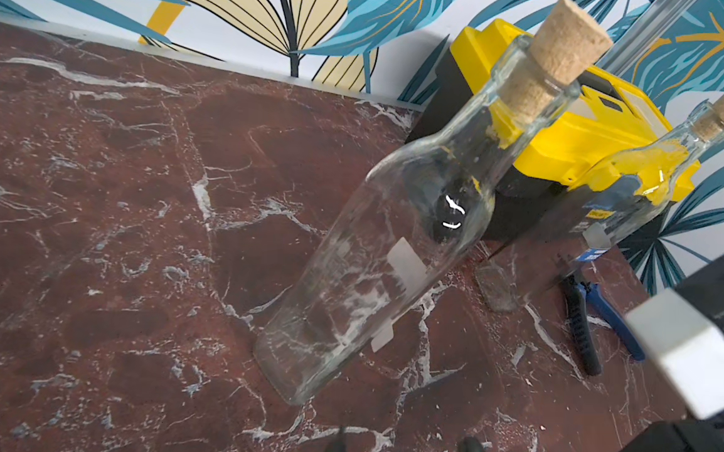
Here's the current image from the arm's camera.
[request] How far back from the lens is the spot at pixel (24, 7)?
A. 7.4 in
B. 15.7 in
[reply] B.
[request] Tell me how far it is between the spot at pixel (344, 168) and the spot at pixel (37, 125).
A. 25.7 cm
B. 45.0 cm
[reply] A.
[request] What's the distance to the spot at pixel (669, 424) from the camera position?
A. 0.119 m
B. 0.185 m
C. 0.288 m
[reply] B.
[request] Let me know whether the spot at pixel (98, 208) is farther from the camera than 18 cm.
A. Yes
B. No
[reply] A.
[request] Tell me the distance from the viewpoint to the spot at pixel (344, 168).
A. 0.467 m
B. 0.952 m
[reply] A.
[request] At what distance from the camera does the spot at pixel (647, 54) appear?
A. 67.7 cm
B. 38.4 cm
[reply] A.
